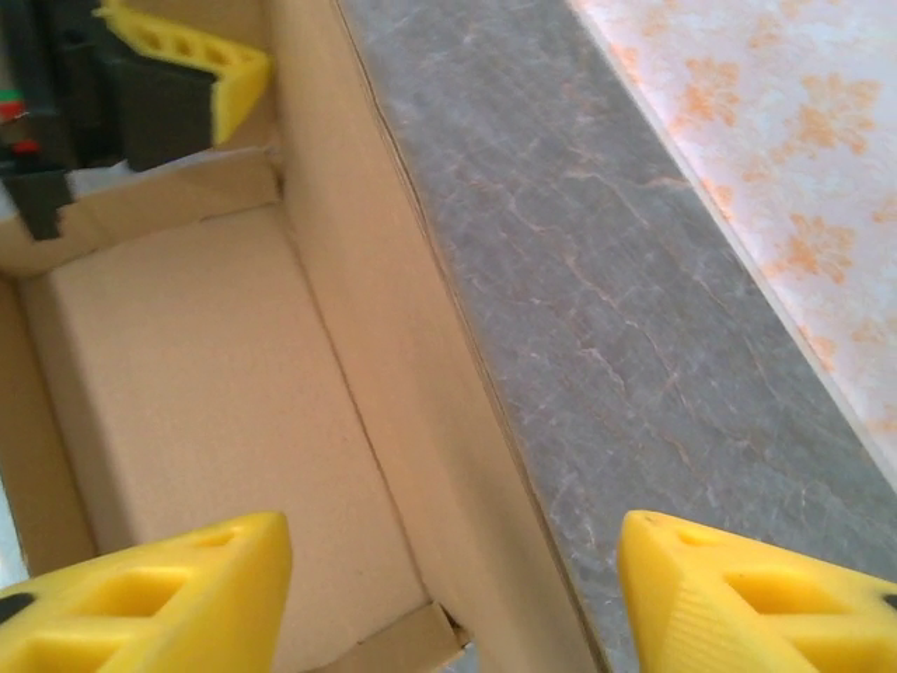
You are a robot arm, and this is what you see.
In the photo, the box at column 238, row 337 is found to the left of the gripper.
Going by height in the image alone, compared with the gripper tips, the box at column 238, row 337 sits higher.
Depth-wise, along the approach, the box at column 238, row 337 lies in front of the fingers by 22.4 centimetres.
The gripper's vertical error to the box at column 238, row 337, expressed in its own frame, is 7.3 centimetres down.
